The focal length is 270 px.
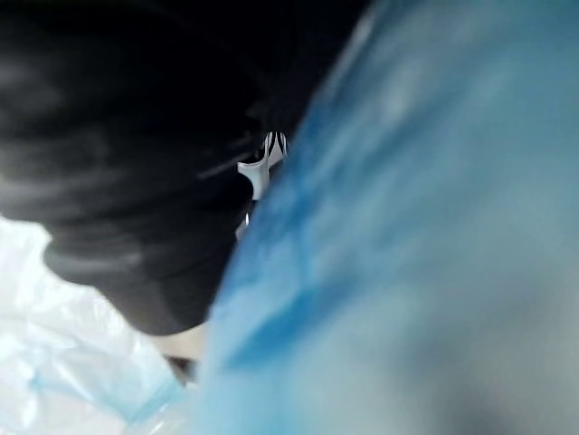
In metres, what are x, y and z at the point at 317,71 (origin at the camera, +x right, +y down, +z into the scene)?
(0.016, -0.067, 0.117)

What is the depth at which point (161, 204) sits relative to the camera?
8.5 cm

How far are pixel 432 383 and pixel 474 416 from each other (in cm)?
1.6

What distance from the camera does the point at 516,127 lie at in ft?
0.373

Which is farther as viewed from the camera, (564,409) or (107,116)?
(564,409)

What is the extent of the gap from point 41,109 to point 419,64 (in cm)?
12.8

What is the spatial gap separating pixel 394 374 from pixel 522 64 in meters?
0.142

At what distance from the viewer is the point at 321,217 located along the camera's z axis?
114 millimetres

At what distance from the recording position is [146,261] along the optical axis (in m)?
0.089

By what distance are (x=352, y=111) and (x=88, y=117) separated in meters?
0.093

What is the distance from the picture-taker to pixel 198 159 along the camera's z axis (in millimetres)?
80

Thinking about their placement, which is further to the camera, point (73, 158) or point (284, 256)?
point (284, 256)

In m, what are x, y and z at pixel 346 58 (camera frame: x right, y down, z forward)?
(0.028, -0.074, 0.119)

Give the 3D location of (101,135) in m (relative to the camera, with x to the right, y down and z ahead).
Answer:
(-0.046, -0.023, 0.069)

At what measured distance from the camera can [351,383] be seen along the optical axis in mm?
122

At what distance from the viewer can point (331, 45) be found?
0.106 metres

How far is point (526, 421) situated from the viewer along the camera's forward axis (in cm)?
9.4

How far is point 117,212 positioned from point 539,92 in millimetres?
163

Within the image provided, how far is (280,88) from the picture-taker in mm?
86

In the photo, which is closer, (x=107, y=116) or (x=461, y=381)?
(x=107, y=116)
